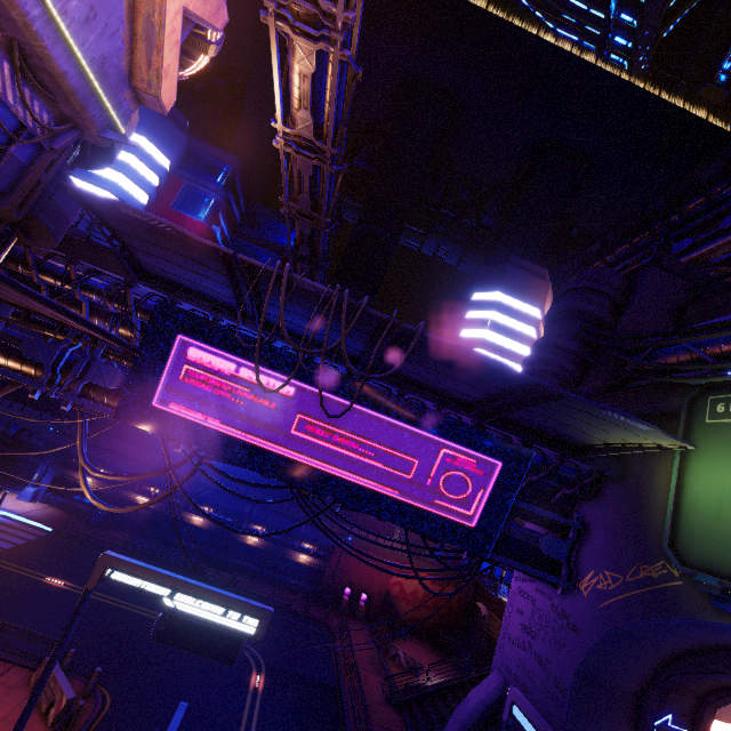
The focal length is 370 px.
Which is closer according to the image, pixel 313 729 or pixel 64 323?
pixel 64 323

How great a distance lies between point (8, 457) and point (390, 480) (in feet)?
120

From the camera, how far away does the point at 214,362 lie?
12367 mm

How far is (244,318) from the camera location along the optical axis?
40.8ft

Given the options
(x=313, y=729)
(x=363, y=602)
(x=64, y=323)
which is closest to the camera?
(x=64, y=323)

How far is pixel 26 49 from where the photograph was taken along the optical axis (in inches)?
245

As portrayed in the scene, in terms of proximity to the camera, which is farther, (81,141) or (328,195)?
(328,195)

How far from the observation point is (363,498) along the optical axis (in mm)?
13016

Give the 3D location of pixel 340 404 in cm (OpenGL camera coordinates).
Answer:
(-85, -137, -1270)

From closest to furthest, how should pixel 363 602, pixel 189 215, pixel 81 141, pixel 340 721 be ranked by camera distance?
pixel 81 141
pixel 340 721
pixel 363 602
pixel 189 215

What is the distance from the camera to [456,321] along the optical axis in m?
47.3

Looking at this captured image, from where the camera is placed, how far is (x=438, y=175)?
68.6 metres

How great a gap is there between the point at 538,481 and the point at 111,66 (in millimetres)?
18334

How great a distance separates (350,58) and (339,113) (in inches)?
106

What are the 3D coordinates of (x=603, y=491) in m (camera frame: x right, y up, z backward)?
(9.34, -4.95, -14.34)

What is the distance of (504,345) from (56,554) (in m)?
43.2

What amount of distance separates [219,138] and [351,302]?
248 ft

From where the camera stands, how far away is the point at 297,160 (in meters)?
16.6

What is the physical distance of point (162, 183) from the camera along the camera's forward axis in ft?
138

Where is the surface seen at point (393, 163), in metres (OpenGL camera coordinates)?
(4.86, 35.01, -63.47)

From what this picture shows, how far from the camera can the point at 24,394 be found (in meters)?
33.0

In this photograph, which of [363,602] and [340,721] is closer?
[340,721]

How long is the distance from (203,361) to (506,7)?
92.1 metres
